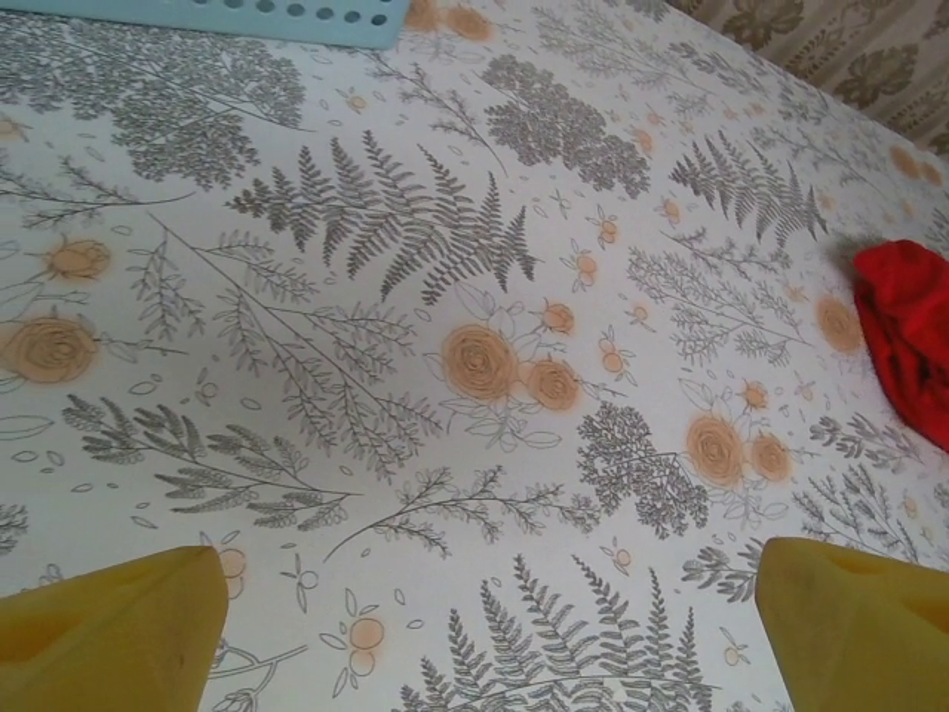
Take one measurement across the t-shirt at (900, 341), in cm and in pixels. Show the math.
Physical size ≈ 12.6 cm
Edge pixels: (900, 241), (900, 416)
Apparent size = 416 − 241 = 175 px
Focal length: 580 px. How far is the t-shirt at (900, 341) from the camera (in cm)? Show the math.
Depth = focal length × physical size / apparent size = 580 × 12.6 / 175 = 41.8 cm
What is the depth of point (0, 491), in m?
0.193
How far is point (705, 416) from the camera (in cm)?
33.1
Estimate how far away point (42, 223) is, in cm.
22.9
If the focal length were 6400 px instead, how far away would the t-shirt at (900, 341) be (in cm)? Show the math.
Depth = focal length × physical size / apparent size = 6400 × 12.6 / 175 = 460.8 cm
